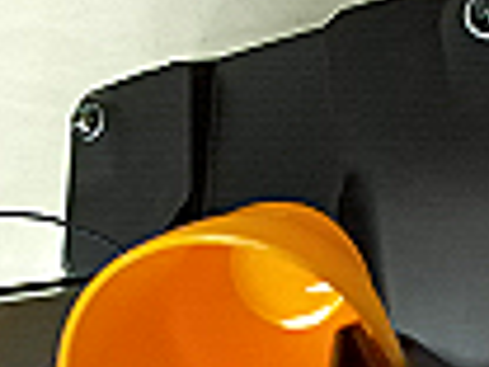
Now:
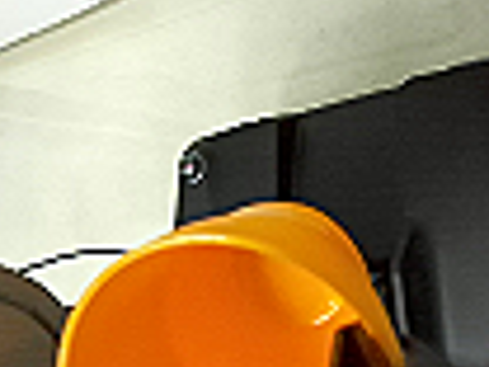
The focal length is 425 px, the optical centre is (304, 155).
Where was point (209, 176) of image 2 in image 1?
[108, 132]
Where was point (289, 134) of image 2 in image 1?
[205, 81]
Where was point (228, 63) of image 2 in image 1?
[134, 9]
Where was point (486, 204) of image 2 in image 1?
[428, 144]
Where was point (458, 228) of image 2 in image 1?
[398, 171]
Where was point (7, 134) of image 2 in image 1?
out of view
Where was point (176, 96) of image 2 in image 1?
[74, 49]
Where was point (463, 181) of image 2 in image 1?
[402, 119]
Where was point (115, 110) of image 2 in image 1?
[0, 68]
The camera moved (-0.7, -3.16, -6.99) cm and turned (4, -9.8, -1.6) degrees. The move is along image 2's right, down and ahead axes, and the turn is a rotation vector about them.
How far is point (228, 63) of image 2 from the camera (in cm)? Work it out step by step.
Same point in image 1: (134, 9)
Lens distortion: small
Corrected for the turn = (134, 9) rotated by (-4, 9.8, 1.6) degrees = (220, 44)
Shift in y = 44 - 63 = -19 px
Pixels from centre = 44 - 155 = -111 px
Depth = (focal length · move down - pixels from centre · move ahead) / shift = (425 · (-3.16) - (-111) · (-6.99)) / (-19) = (-1343 - 775.89) / (-19) = -2118.89 / (-19) = 111.5 cm
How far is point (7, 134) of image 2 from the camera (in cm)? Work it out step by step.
Same point in image 1: out of view, so can't triangulate
Estimated depth ≈ 188.1 cm
